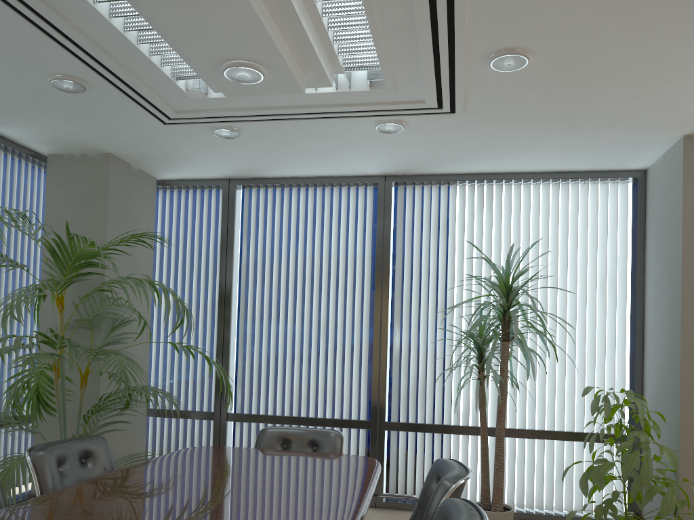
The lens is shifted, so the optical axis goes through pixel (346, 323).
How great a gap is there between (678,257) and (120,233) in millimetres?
4496

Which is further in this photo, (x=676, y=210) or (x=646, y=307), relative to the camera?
(x=646, y=307)

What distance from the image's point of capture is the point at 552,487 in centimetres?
522

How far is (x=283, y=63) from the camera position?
2.95 m

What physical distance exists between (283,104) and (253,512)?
265cm

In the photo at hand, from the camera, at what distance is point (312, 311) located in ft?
18.8

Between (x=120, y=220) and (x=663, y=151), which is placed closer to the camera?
(x=663, y=151)

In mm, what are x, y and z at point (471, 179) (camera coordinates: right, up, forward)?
(1115, 1296, 5359)

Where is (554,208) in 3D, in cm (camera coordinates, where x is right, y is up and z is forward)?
(185, 103, 533)

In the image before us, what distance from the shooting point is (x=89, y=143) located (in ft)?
16.0

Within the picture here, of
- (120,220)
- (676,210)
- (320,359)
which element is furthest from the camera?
(320,359)

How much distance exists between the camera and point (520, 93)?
3.64 m

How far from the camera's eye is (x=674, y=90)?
3.54 meters

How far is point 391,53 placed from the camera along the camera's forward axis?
3.20 metres

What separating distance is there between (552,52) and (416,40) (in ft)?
2.39

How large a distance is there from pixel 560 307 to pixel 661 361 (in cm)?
98

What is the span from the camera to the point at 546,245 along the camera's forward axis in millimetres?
5314

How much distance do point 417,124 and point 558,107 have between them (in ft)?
3.09

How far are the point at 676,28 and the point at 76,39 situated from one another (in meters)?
3.01

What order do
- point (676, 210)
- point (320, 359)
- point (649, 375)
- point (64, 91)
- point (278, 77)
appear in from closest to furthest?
1. point (278, 77)
2. point (64, 91)
3. point (676, 210)
4. point (649, 375)
5. point (320, 359)

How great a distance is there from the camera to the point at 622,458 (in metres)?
4.03

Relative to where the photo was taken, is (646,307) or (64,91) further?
(646,307)

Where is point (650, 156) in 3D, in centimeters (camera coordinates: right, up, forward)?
(241, 133, 475)
